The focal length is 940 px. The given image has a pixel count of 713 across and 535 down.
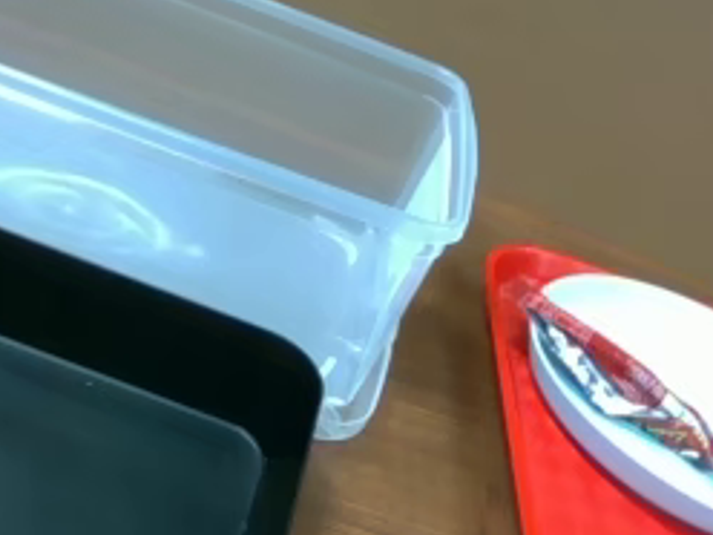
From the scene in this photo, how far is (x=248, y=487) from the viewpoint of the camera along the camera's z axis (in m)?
0.337

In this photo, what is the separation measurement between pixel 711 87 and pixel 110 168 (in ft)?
1.353

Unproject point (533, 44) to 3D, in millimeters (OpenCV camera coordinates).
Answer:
(110, -140, 582)

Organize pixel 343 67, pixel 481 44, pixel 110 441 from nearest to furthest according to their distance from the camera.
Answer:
pixel 110 441, pixel 343 67, pixel 481 44

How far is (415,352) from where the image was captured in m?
0.447

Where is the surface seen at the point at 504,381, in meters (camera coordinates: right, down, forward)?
(0.068, 0.052, 0.436)

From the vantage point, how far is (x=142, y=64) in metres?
0.486

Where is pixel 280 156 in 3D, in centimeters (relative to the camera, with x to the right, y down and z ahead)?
(-4.2, -6.0, 50.7)

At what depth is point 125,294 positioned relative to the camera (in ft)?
1.122

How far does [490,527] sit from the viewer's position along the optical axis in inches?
14.49

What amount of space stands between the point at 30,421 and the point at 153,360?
0.050m

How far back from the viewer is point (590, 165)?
0.617 m

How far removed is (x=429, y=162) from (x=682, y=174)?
9.39 inches

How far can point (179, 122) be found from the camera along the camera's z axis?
1.643 feet

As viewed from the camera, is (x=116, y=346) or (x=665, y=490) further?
(x=665, y=490)

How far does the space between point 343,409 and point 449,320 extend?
117mm

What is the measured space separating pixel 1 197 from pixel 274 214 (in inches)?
4.27

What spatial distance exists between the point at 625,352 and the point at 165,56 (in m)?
0.278

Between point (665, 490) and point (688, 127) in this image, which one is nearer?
point (665, 490)

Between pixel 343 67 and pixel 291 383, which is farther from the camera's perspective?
pixel 343 67

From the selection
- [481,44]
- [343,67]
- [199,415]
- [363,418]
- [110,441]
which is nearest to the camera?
[110,441]

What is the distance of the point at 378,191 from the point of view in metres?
0.509

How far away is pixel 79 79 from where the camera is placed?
0.494 m
